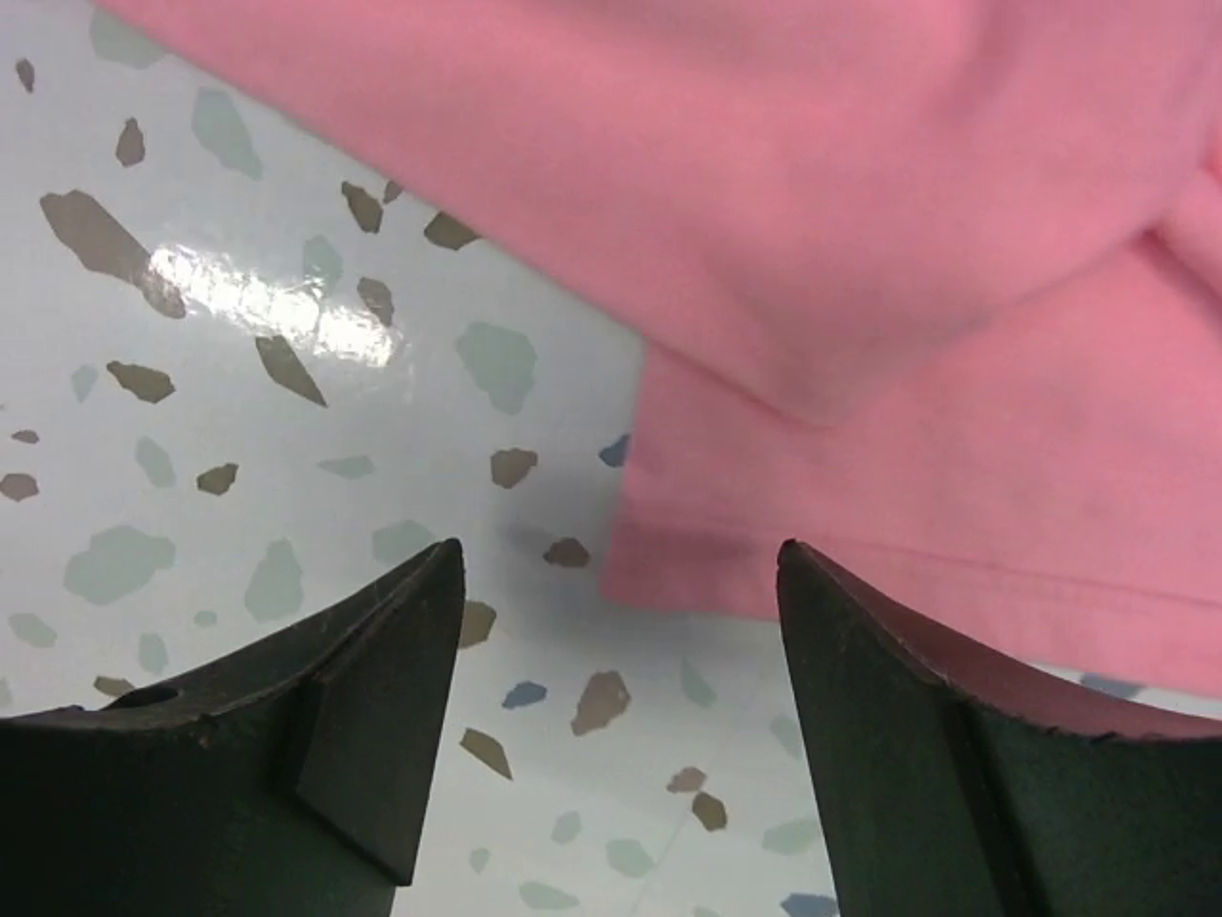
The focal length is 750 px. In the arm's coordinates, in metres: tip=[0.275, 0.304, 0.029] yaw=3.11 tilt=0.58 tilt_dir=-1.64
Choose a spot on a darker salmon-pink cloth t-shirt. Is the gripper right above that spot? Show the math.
Darker salmon-pink cloth t-shirt: pixel (905, 237)
Going straight down, the gripper lands at: (617, 522)
Gap right in the image ≈ 0.057 m
Gap up in the image ≈ 0.062 m
Image right, in the arm's axes = (cos(yaw), sin(yaw)) = (cos(3.11), sin(3.11)) = (-1.000, 0.032)
Image up, in the arm's axes = (-sin(yaw), cos(yaw)) = (-0.032, -1.000)
Move = gap right × image right + gap up × image up = 0.057 × (-1.000, 0.032) + 0.062 × (-0.032, -1.000) = (-0.059, -0.060) m
Goal = tip + move = (0.275, 0.304) + (-0.059, -0.060) = (0.216, 0.244) m
Distance to move = √((-0.059)² + (-0.060)²) = 0.084 m
Lined up (within 0.02 m)? 0.084 ≥ 0.02, so no
